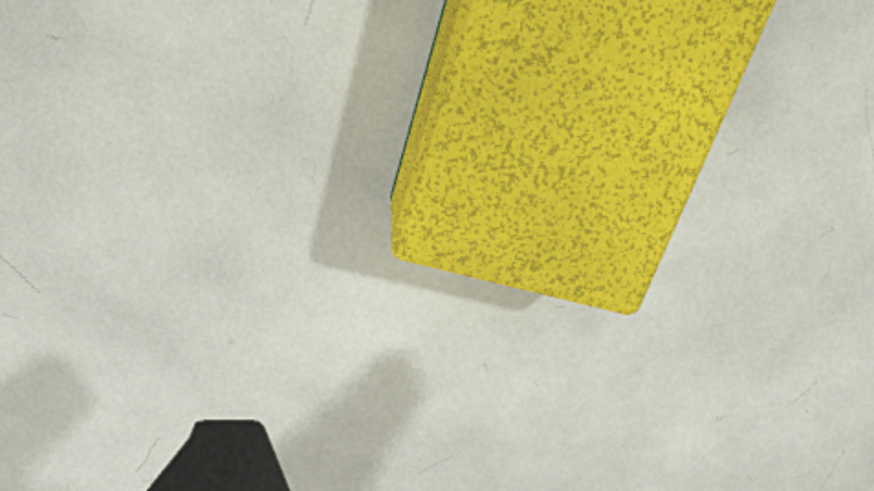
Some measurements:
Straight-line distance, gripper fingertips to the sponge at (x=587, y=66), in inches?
About 3.5 in from the sponge at (x=587, y=66).
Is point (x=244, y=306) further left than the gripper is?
yes
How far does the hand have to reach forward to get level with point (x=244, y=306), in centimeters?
Approx. 9.1 cm.
